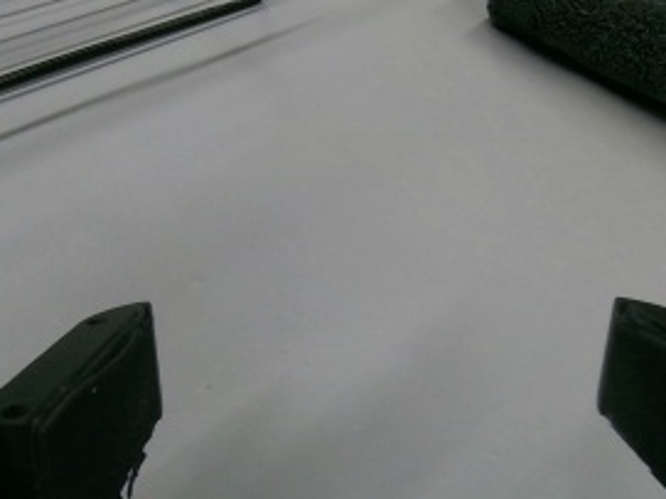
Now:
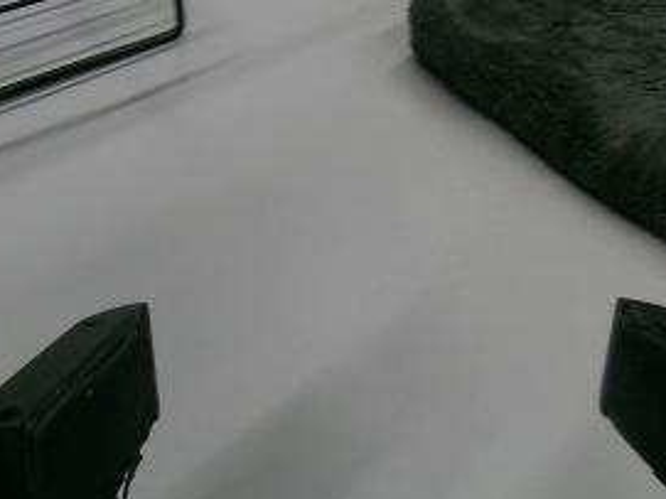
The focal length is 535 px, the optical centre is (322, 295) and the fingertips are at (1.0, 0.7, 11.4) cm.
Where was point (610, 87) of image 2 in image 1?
out of view
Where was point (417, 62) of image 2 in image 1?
[494, 26]
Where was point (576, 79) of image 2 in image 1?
out of view
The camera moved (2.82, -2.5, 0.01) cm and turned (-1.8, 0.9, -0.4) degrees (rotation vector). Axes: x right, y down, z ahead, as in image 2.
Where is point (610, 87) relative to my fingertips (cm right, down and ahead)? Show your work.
Same point in image 1: out of view, so can't triangulate
Depth: about 20.5 cm
Right of the camera = (x - centre x) * depth / focal length = (610 - 322) * 20.5 / 535 = 11.0 cm
Down from the camera = (y - centre y) * depth / focal length = (87 - 295) * 20.5 / 535 = -8.0 cm
From the fingertips = (right, down, depth) - fingertips = (11.0, -8.0, 20.5) - (1.0, 0.7, 11.4) = (10.0, -8.7, 9.1) cm
Would the fingertips close on that exact spot? no
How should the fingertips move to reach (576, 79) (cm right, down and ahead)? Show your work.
Same point in image 1: out of view, so can't triangulate
Depth: about 20.5 cm
Right of the camera = (x - centre x) * depth / focal length = (576 - 322) * 20.5 / 535 = 9.7 cm
Down from the camera = (y - centre y) * depth / focal length = (79 - 295) * 20.5 / 535 = -8.3 cm
From the fingertips = (right, down, depth) - fingertips = (9.7, -8.3, 20.5) - (1.0, 0.7, 11.4) = (8.7, -9.0, 9.1) cm
Would the fingertips close on that exact spot? no
